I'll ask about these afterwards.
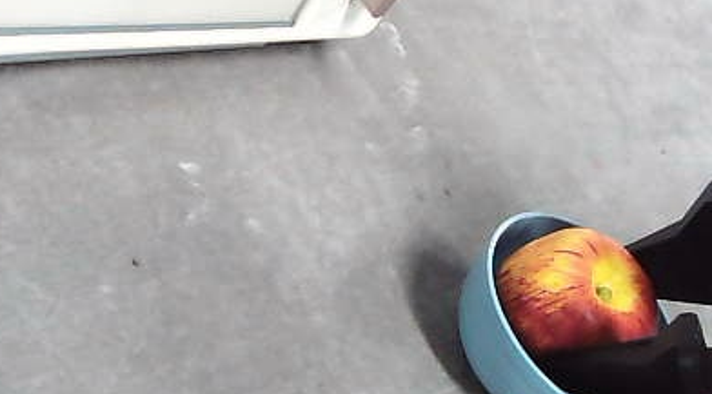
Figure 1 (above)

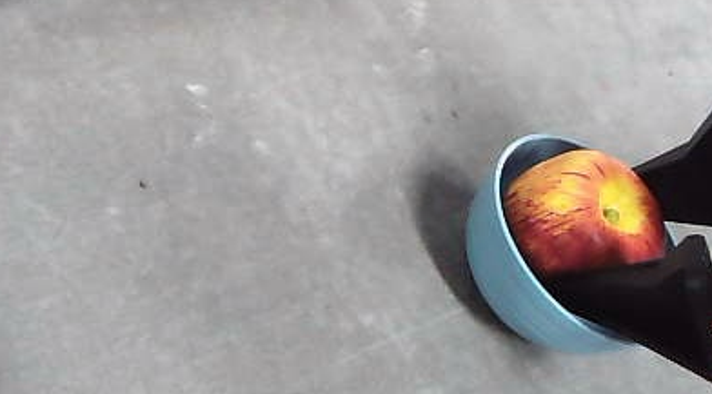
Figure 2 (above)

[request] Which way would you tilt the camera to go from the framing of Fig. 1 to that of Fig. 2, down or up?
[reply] down
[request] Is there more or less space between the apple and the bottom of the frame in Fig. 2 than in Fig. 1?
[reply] more
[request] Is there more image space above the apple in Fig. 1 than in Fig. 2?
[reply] yes
